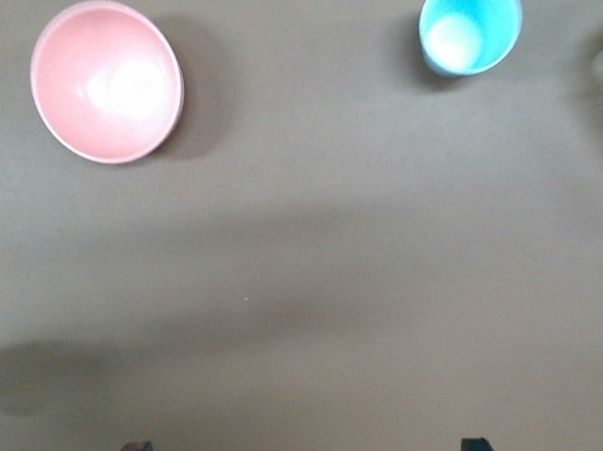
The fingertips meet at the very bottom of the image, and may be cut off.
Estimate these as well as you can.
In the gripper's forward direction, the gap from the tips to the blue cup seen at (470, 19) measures 337 mm.
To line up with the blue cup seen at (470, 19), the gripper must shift right.
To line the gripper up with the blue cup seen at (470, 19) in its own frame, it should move 129 mm right and 240 mm up.
